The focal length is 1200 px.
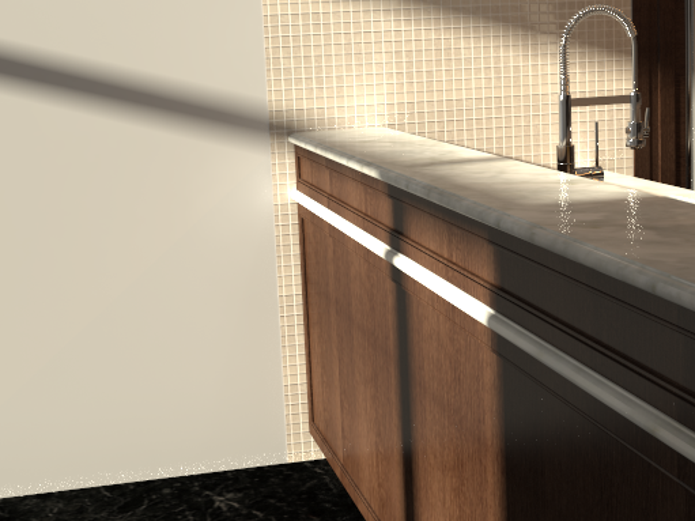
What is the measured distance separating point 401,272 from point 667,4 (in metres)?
1.87

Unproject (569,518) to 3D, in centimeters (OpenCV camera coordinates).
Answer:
(34, 40, 189)

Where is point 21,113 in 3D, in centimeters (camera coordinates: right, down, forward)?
(-99, -45, 362)

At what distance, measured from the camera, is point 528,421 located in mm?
2026

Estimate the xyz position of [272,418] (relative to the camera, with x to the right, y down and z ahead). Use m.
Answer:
(-0.25, 0.52, 3.97)

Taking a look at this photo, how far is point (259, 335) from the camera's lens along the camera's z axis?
3.91m

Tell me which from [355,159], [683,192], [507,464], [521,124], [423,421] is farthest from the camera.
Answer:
[521,124]

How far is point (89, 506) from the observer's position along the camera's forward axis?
3708 millimetres

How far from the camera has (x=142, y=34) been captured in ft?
12.0

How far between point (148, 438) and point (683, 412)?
2.65 metres

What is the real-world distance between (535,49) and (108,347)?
1694mm

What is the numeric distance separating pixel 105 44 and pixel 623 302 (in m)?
2.42

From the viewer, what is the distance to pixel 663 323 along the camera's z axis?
151cm

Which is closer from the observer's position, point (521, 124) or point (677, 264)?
point (677, 264)

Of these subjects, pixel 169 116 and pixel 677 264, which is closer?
pixel 677 264

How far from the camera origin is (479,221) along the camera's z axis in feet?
6.91

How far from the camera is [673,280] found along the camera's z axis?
4.77ft

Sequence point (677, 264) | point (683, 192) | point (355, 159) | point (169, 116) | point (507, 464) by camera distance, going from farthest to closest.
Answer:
point (169, 116) → point (683, 192) → point (355, 159) → point (507, 464) → point (677, 264)

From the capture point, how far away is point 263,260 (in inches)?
152

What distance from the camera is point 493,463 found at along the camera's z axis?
222 cm

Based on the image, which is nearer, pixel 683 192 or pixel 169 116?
pixel 683 192

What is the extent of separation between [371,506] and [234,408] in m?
0.84

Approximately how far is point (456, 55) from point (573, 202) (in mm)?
1901
